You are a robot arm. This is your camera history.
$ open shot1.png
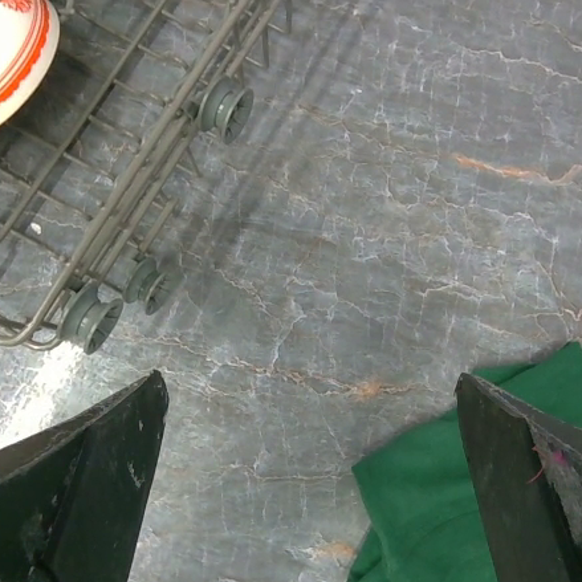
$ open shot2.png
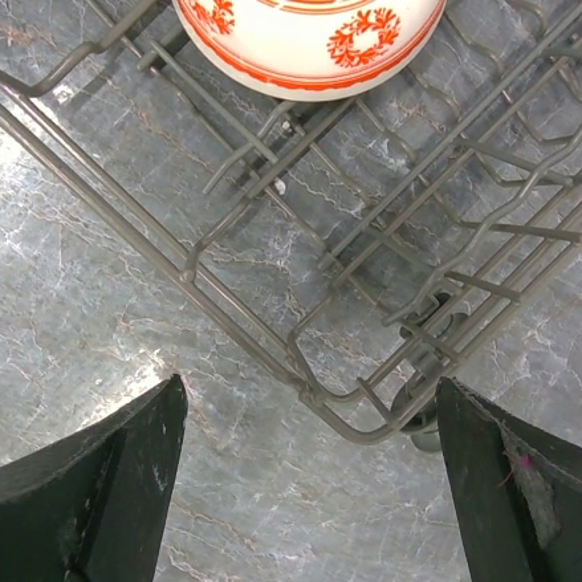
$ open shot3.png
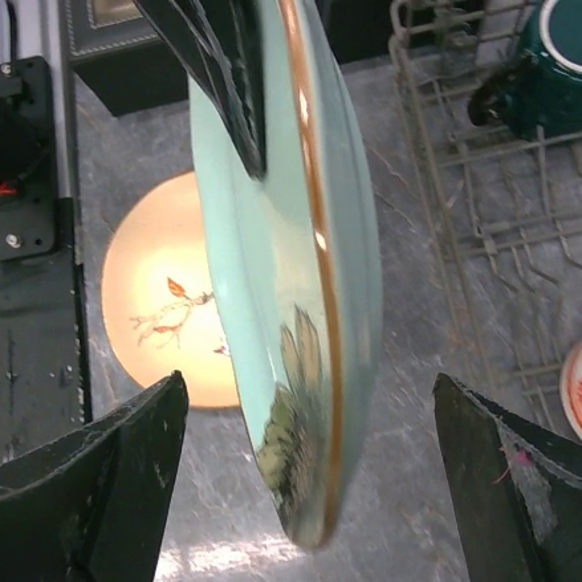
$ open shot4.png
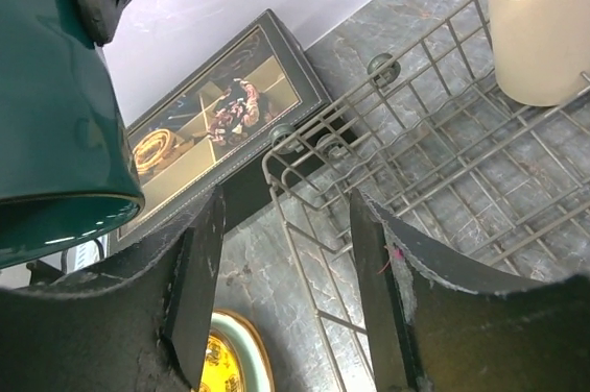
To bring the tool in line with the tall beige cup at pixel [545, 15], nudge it right.
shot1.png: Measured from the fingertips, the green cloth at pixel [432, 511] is 19.0 cm away.
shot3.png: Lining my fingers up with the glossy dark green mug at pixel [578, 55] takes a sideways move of 17.7 cm to the right.
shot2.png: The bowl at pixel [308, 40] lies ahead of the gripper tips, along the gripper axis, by 10.7 cm.
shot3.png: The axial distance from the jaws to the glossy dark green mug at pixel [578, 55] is 27.0 cm.
